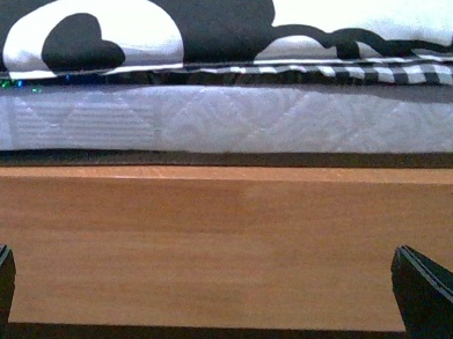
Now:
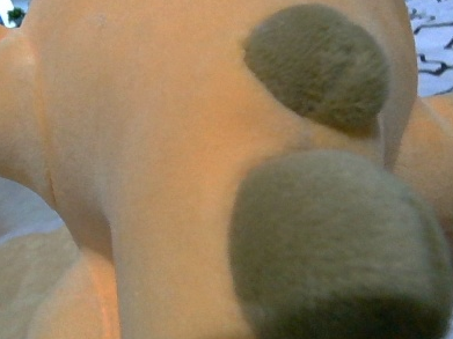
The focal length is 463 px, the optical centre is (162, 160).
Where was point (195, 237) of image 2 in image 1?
moved
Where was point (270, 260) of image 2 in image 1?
moved
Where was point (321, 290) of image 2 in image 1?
moved
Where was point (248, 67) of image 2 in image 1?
moved
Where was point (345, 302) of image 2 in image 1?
moved
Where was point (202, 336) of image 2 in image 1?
moved
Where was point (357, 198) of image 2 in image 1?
moved
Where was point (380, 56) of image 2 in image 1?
moved
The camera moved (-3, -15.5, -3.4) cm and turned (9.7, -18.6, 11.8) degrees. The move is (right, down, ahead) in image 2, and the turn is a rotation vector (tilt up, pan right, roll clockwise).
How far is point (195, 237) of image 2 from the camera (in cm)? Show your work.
Match in image 1: it moved, so can't triangulate
Depth: about 5.7 cm
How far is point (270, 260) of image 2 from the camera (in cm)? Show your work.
Match in image 1: it moved, so can't triangulate
Depth: about 4.9 cm
